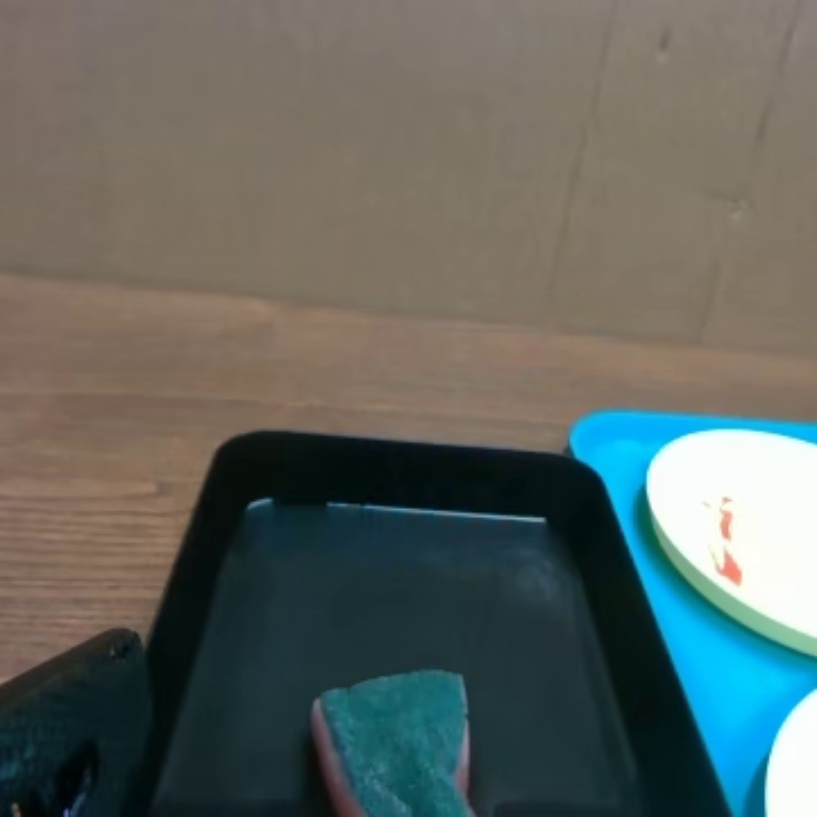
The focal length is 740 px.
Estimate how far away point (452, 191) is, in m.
0.57
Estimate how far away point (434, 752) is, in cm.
24.3
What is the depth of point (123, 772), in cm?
9.0
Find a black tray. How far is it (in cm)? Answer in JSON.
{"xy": [386, 557], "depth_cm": 35.2}
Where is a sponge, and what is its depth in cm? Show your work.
Location: (386, 725)
Endpoints: (317, 747), (466, 742)
Span in pixels = √((466 - 317)² + (747 - 742)²) = 149 px
Physical span ≈ 4.9 cm
Distance = focal length × physical span / span in pixels = 740 × 4.9 / 149 = 24.3 cm
